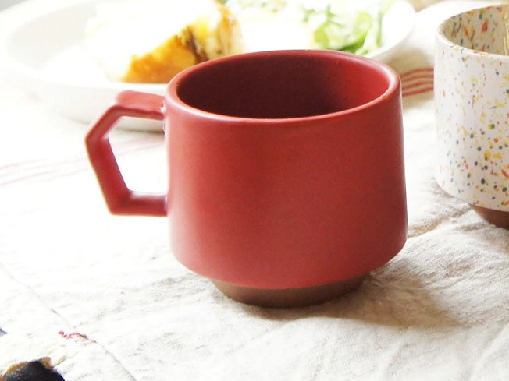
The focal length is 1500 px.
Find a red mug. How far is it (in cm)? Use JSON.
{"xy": [272, 172], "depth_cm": 51.9}
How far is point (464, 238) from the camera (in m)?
0.589
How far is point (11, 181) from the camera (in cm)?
64.9
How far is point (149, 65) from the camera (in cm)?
74.7
